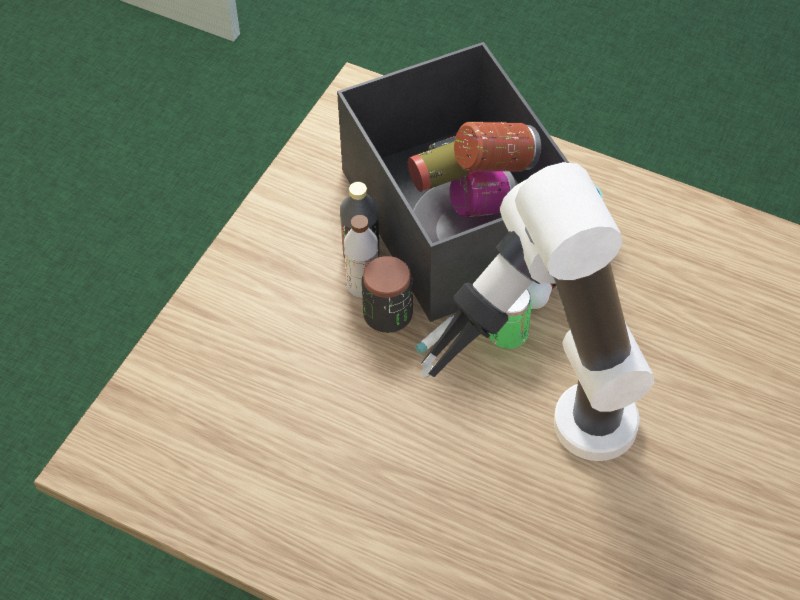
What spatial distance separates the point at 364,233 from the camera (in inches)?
96.27

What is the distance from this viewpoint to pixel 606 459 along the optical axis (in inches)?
92.71

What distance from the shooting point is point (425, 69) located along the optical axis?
8.594 feet

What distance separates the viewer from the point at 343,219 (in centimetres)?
251.8

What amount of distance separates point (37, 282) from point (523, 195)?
2.068 m

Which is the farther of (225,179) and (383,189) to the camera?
(225,179)

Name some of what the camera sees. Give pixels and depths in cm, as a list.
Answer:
- bottle [358,252]: 246.1 cm

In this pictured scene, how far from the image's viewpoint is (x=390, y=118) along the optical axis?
2.682m

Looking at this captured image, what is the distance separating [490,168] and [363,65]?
170.1cm

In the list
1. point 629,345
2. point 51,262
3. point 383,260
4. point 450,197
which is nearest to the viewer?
point 629,345

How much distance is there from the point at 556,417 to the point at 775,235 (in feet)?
1.991

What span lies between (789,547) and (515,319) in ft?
1.918

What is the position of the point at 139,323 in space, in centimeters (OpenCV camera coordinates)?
(-66.1, 6.0, 356.2)

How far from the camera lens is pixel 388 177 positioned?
244.9 cm

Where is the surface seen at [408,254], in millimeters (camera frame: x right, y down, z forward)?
(15, -81, 2507)

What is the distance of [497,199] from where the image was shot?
2591 mm

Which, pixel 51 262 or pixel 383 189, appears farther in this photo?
pixel 51 262

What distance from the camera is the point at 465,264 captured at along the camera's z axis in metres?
2.440
